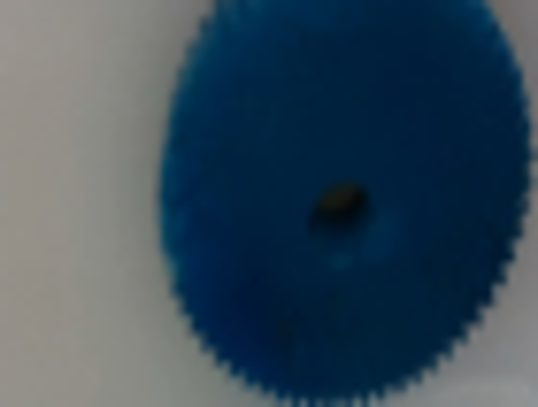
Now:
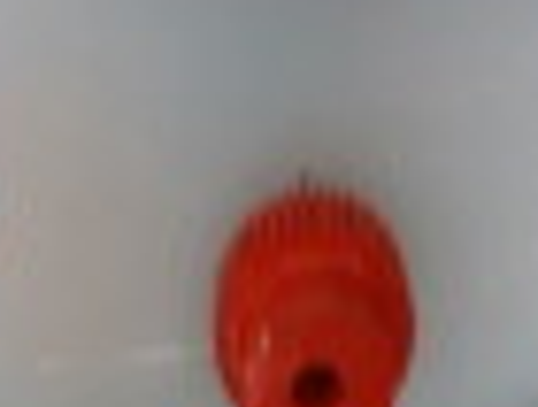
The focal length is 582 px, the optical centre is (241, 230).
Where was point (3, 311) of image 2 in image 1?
out of view
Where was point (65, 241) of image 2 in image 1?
[22, 339]
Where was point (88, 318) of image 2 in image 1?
[43, 395]
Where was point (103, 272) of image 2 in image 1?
[52, 363]
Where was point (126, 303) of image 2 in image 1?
[72, 385]
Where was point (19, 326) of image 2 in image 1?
out of view
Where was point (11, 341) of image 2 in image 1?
out of view
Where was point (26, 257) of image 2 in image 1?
out of view
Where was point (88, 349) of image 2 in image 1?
out of view
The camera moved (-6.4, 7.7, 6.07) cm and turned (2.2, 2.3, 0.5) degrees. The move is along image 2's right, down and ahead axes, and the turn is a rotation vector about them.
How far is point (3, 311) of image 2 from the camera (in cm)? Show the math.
Same point in image 1: out of view, so can't triangulate
Depth ≈ 29.0 cm
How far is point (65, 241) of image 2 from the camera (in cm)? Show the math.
Same point in image 1: (22, 339)
Lens distortion: too large to triangulate
Depth ≈ 27.7 cm
